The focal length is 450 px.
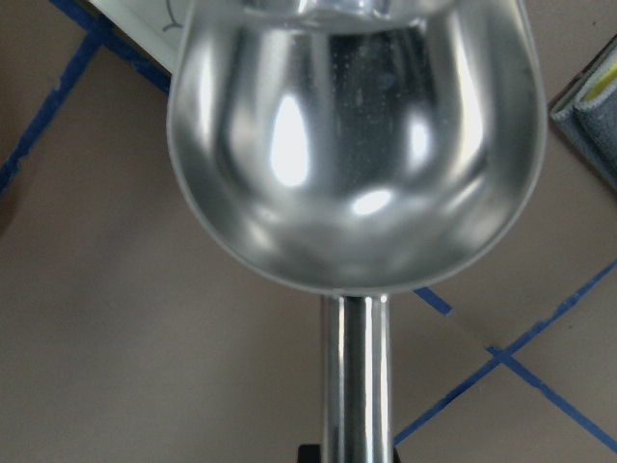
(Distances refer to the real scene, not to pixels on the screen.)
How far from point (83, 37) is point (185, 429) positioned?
328mm

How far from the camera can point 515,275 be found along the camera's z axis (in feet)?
1.166

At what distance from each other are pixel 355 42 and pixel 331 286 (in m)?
0.085

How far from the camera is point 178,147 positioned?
0.508 feet

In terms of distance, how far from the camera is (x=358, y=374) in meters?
0.120

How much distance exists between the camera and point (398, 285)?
140 mm

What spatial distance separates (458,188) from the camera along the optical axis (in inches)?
5.86

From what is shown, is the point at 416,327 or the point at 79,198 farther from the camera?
the point at 416,327

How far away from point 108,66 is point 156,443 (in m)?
0.327

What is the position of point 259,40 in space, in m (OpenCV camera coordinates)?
(-0.018, -0.067, 0.157)

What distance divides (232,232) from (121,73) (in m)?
0.190

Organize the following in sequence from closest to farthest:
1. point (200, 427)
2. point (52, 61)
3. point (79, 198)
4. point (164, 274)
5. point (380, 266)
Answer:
1. point (380, 266)
2. point (52, 61)
3. point (79, 198)
4. point (164, 274)
5. point (200, 427)

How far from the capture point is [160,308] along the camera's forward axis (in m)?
0.351

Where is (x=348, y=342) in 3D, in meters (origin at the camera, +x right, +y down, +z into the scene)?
(0.011, 0.031, 0.122)

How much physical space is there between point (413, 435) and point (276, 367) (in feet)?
0.507

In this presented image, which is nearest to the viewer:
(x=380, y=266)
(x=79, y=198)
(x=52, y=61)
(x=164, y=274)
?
(x=380, y=266)

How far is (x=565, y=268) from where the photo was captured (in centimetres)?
35.5

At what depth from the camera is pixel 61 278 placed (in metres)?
0.335

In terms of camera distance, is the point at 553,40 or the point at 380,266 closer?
the point at 380,266

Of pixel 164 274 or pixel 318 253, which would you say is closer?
pixel 318 253

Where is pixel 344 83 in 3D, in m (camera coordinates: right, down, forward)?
(0.012, -0.050, 0.153)

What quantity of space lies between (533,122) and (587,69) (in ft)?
0.580

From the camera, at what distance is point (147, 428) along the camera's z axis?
0.402m
